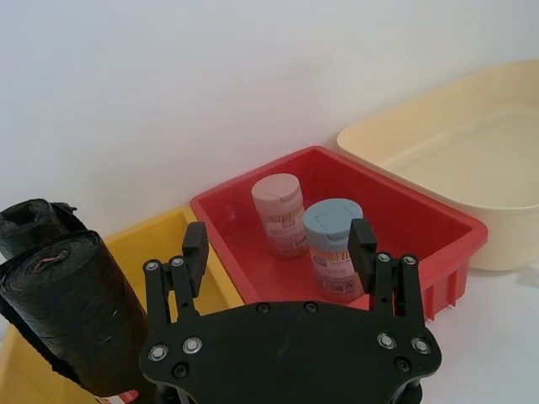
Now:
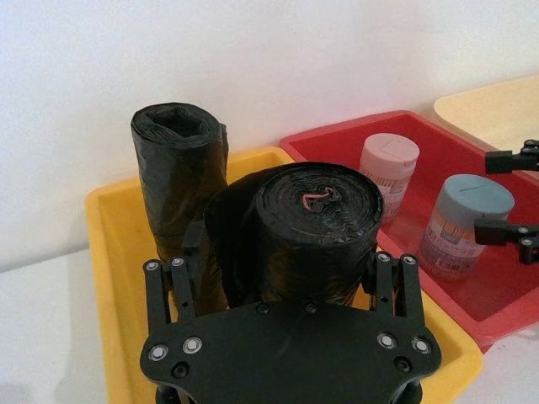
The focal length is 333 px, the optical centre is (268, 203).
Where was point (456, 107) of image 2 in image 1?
[373, 129]
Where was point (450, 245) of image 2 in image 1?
[323, 268]
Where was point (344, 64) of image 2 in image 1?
[228, 124]
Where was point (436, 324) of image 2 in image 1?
hidden
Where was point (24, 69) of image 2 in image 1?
out of view
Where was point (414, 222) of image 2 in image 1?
hidden
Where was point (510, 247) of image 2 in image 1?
hidden
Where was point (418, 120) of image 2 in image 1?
[321, 153]
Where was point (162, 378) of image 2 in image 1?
on the gripper
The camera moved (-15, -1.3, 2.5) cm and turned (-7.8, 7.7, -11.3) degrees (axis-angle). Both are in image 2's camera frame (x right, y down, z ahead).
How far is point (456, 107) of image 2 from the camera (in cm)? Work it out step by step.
Match in image 1: (373, 129)
Lens distortion: small
Corrected for the turn = (373, 129) rotated by (7.8, -7.7, 11.3) degrees = (345, 102)
Shift in x = 345 − 456 = -111 px
Pixels from centre = 345 − 268 = 77 px
Depth = (focal length × move right − pixels from centre × move ahead) / shift = (333 × (-15) − 77 × 2.5) / (-111) = (-4995 − 192.5) / (-111) = -5187.5 / (-111) = 46.7 cm
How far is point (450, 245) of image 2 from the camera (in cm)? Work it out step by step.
Match in image 1: (323, 268)
Lens distortion: small
Corrected for the turn = (323, 268) rotated by (7.8, -7.7, 11.3) degrees = (268, 227)
Shift in x = 268 − 450 = -182 px
Pixels from centre = 268 − 268 = 0 px
Depth = (focal length × move right − pixels from centre × move ahead) / shift = (333 × (-15) − 0 × 2.5) / (-182) = (-4995 − 0) / (-182) = -4995 / (-182) = 27.4 cm
